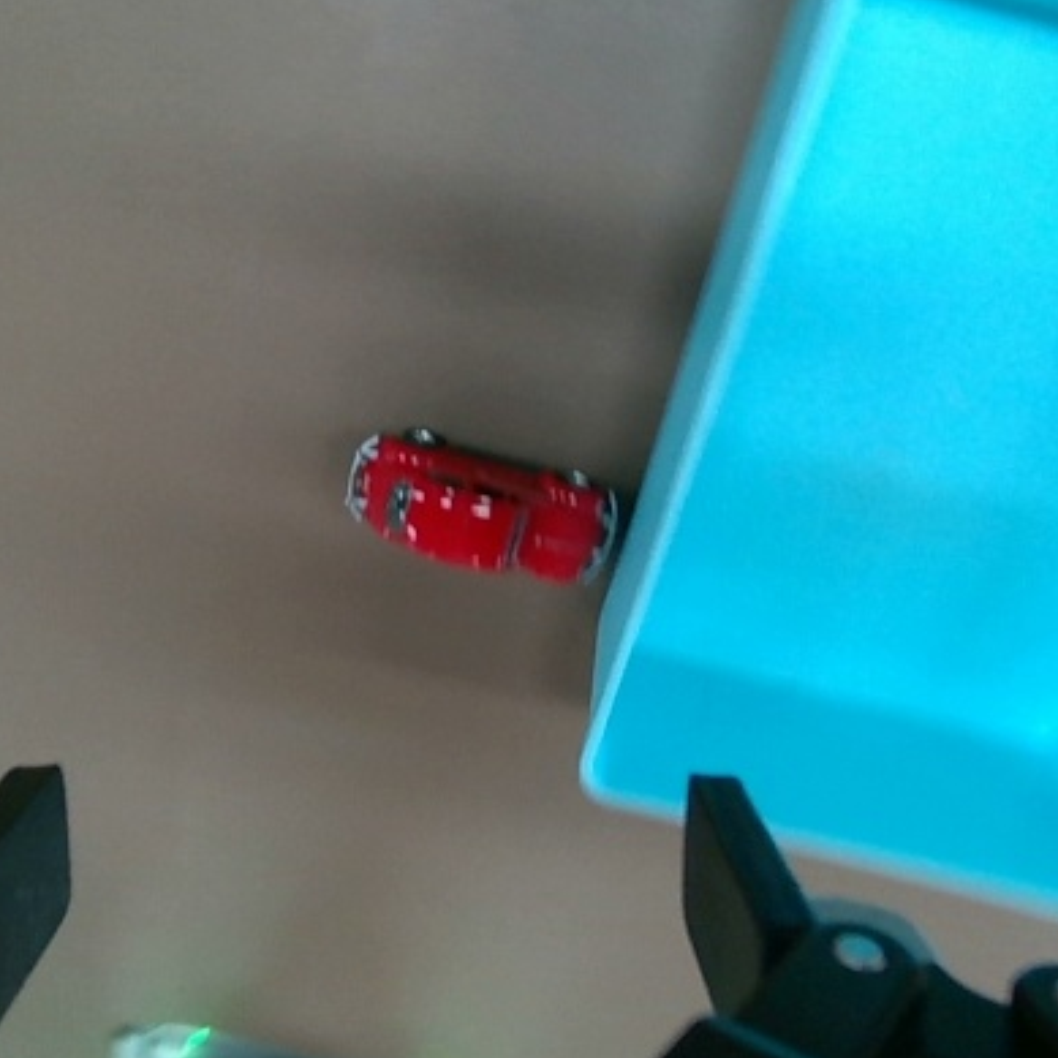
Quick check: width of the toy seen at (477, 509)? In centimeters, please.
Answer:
4.7 centimeters
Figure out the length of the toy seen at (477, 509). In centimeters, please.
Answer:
11.5 centimeters
